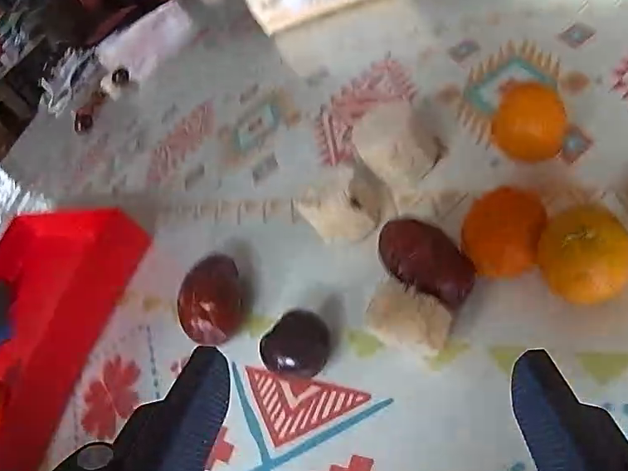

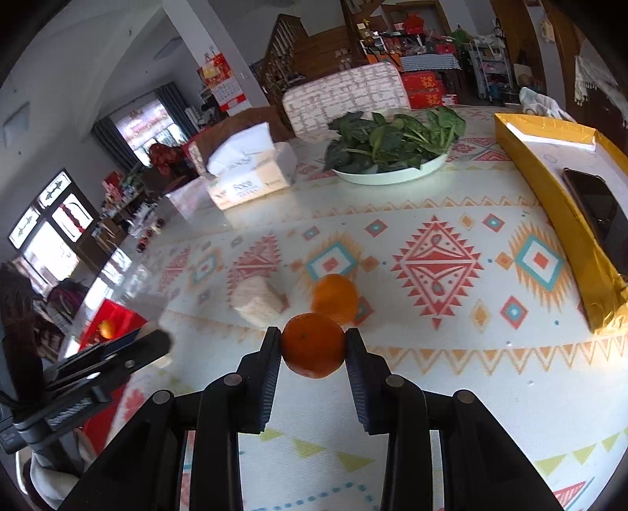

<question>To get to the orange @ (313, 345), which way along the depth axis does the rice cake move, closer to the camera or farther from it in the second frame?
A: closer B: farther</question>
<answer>A</answer>
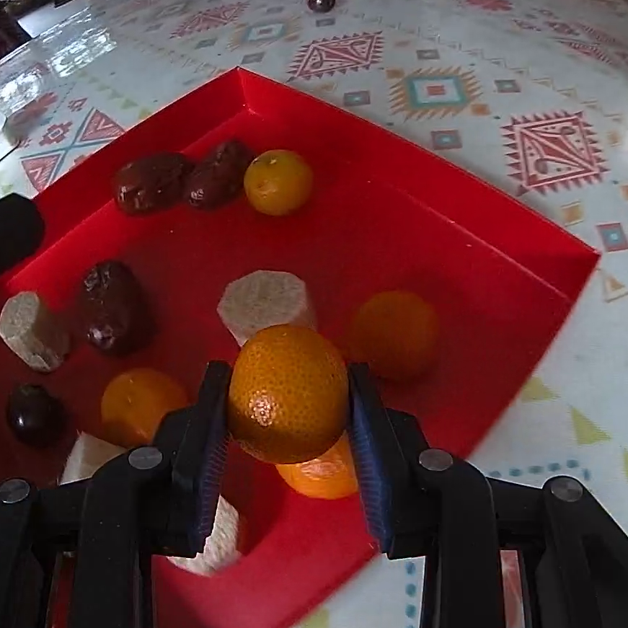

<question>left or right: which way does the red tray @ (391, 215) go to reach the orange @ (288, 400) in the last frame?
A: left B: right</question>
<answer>A</answer>
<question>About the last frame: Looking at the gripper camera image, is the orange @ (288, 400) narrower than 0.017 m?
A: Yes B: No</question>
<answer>B</answer>
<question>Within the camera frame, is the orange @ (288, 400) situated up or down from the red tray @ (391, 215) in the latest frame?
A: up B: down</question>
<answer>B</answer>
